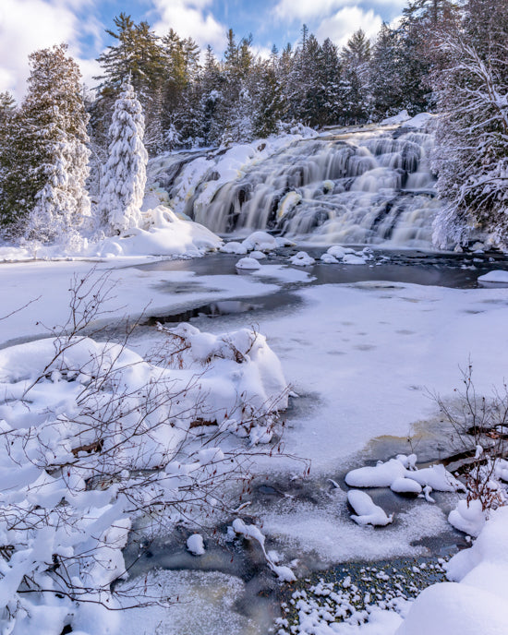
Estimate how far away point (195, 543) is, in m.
2.508
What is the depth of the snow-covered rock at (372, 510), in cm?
280.5
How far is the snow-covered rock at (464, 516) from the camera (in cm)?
264.5
